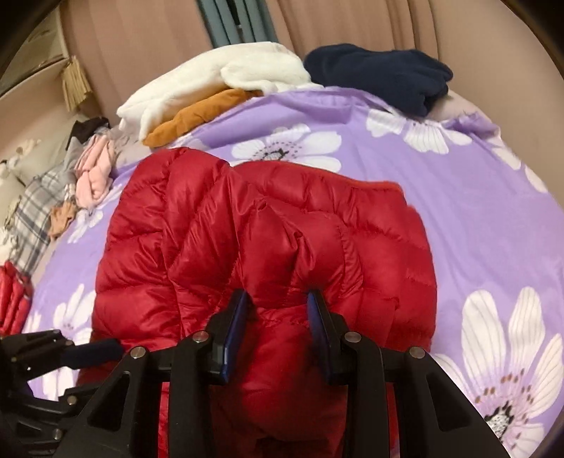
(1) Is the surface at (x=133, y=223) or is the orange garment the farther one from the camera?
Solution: the orange garment
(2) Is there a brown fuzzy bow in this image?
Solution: no
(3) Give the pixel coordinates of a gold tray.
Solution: gold tray not visible
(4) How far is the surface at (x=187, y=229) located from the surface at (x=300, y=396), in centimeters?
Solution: 10.7 cm
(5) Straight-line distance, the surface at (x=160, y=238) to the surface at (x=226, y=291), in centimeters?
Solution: 5.3 cm
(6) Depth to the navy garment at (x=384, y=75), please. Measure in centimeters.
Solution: 26.1 cm
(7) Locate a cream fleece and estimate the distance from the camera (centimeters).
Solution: (x=225, y=75), 37.2 cm
